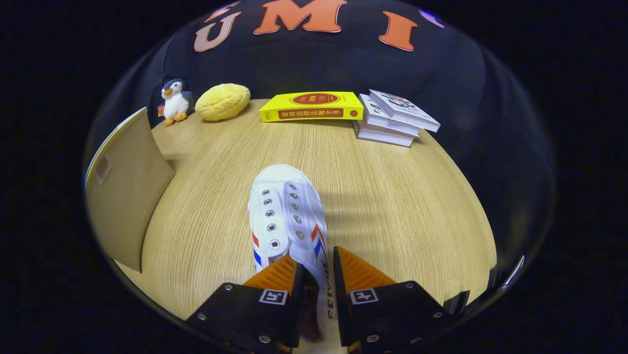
What depth does the camera see the yellow book at pixel (x=312, y=106) at?
345mm
Work out how far the white shoe at pixel (x=286, y=217) is from the camera's viewpoint.
130mm
which one closer to camera, the table at pixel (x=392, y=207) or the yellow cushion at pixel (x=222, y=102)?
the table
Could you estimate how much farther the surface at (x=344, y=68) is from the camera than the surface at (x=344, y=175)?
214mm
How much farther off is the surface at (x=320, y=85) than the surface at (x=349, y=222)?
343mm
Let me know the depth of the surface at (x=372, y=178).
259mm
i need the depth for the surface at (x=202, y=124)
378mm
Estimate how far the yellow book at pixel (x=312, y=106) lies from the surface at (x=391, y=285) in the physical scene.
385mm
